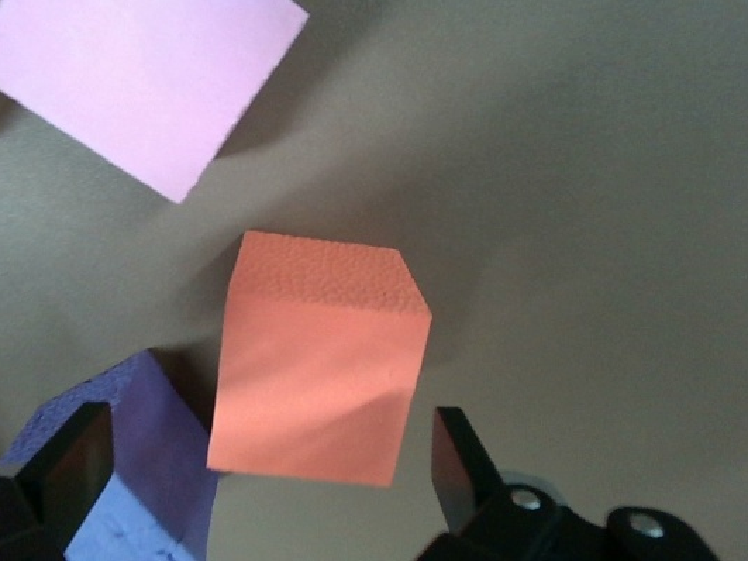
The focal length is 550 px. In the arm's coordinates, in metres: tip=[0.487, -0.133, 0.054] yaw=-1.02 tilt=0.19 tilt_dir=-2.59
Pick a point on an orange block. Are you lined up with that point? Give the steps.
Orange block: pixel (317, 364)
Where the gripper would land: (273, 430)
Error right in the image ≈ 0.014 m
Error up in the image ≈ 0.023 m
Image right, in the arm's axes = (cos(yaw), sin(yaw)) = (cos(-1.02), sin(-1.02)) = (0.523, -0.852)
Image up, in the arm's axes = (-sin(yaw), cos(yaw)) = (0.852, 0.523)
Move = error right × image right + error up × image up = 0.014 × (0.523, -0.852) + 0.023 × (0.852, 0.523) = (0.027, 0.000) m
Goal = tip + move = (0.487, -0.133) + (0.027, 0.000) = (0.514, -0.133) m
Length of the move = √(0.027² + 0.000²) = 0.027 m
Lined up (within 0.02 m)? 0.027 ≥ 0.02, so no
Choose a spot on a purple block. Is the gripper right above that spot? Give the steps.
Purple block: pixel (134, 463)
Where the gripper would land: (273, 430)
Error right in the image ≈ -0.048 m
Error up in the image ≈ -0.021 m
Image right, in the arm's axes = (cos(yaw), sin(yaw)) = (cos(-1.02), sin(-1.02)) = (0.523, -0.852)
Image up, in the arm's axes = (-sin(yaw), cos(yaw)) = (0.852, 0.523)
Move = error right × image right + error up × image up = -0.048 × (0.523, -0.852) + (-0.021) × (0.852, 0.523) = (-0.043, 0.030) m
Goal = tip + move = (0.487, -0.133) + (-0.043, 0.030) = (0.444, -0.103) m
Length of the move = √((-0.043)² + 0.030²) = 0.052 m
Lined up (within 0.02 m)? 0.052 ≥ 0.02, so no
